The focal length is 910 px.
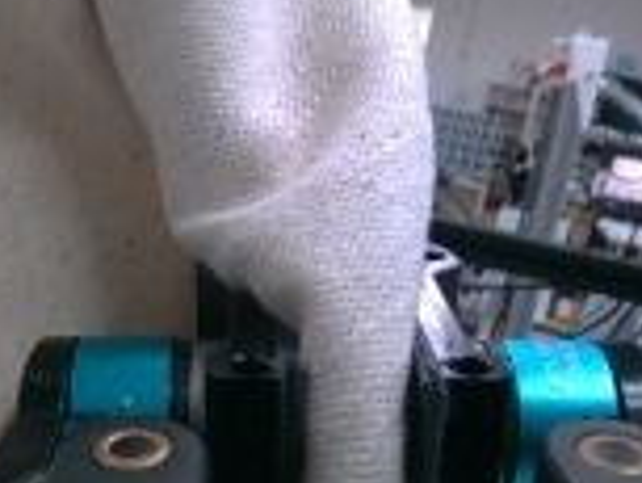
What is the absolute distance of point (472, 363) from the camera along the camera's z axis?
3.40 inches

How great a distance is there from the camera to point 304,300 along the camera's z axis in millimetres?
85

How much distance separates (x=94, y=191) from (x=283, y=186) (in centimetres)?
4.0

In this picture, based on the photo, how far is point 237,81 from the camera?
89 mm

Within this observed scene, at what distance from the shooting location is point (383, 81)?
0.300 ft

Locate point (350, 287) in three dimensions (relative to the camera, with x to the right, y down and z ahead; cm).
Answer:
(0.3, 0.4, 8.5)

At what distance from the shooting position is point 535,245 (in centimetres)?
93.4

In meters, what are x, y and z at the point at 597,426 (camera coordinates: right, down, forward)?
(0.023, 0.016, 0.079)

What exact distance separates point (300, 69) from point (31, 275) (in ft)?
0.16

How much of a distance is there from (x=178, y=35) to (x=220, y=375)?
0.111 ft

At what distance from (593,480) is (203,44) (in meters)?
0.05

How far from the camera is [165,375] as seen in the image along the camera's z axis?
0.08 meters

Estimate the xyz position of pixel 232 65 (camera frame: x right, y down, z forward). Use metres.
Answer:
(-0.009, -0.017, 0.089)

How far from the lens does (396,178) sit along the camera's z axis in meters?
0.09

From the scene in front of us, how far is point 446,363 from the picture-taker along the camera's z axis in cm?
8.5

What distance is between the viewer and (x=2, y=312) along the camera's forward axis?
4.49 inches
